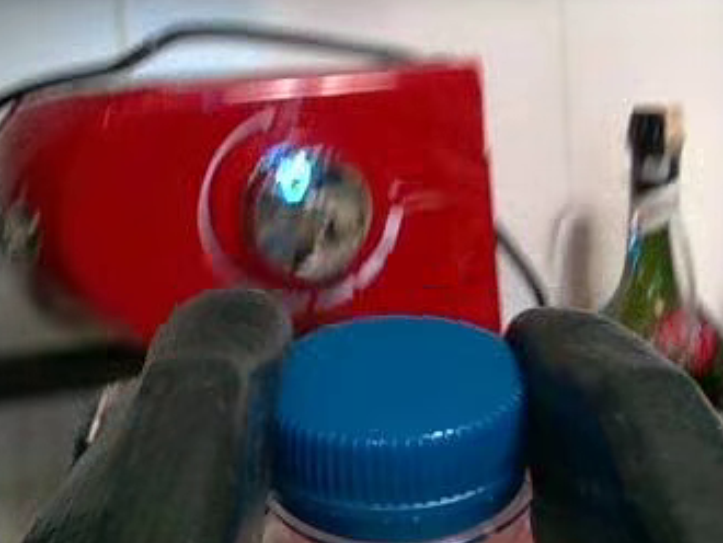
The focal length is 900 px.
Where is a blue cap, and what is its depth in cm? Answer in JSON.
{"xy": [397, 441], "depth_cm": 8.1}
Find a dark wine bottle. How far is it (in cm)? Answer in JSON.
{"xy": [656, 298], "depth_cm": 52.1}
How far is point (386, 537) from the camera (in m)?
0.084
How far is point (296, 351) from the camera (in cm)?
10.1
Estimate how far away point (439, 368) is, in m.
0.094
